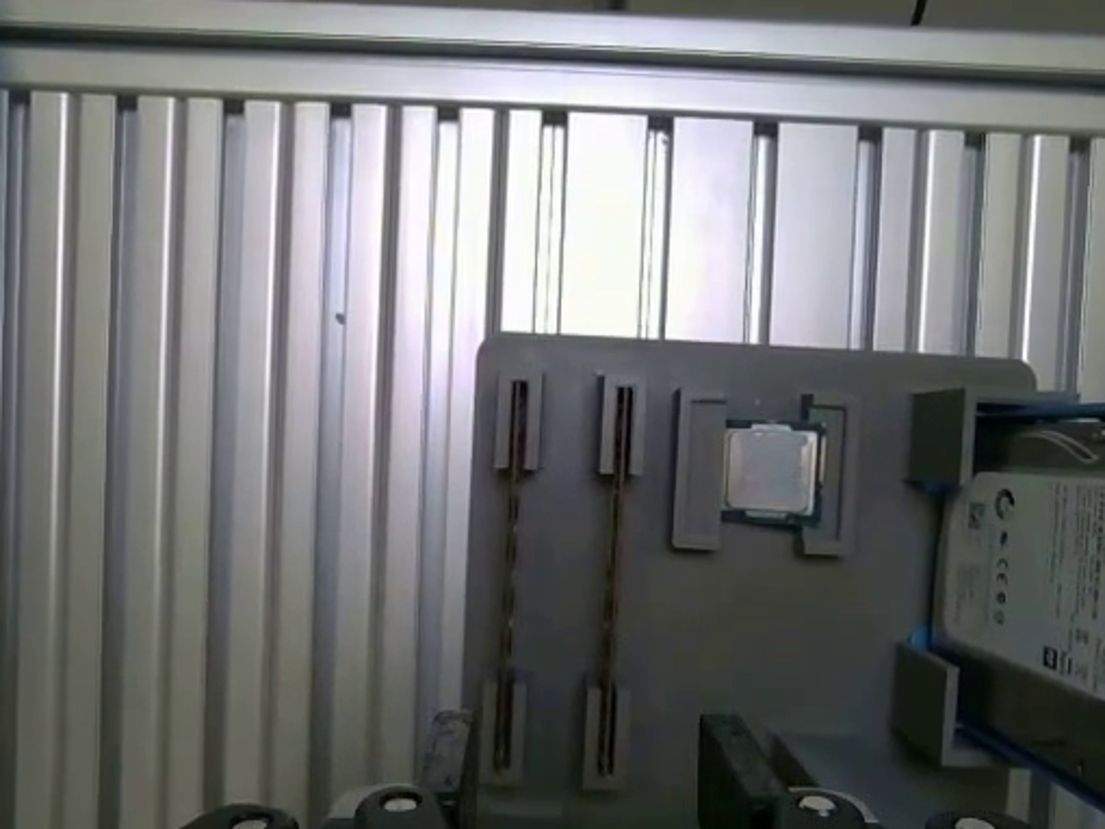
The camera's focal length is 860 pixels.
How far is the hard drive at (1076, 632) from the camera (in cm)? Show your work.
Real size: about 10.5 cm
Opposite edges: (1076, 405), (1076, 786)
Size in pixels = 786 - 405 = 381 px
Depth = focal length * real size / size in pixels = 860 * 10.5 / 381 = 23.7 cm
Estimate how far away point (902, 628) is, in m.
0.314
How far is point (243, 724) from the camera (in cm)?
32.0
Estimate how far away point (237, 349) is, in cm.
31.7
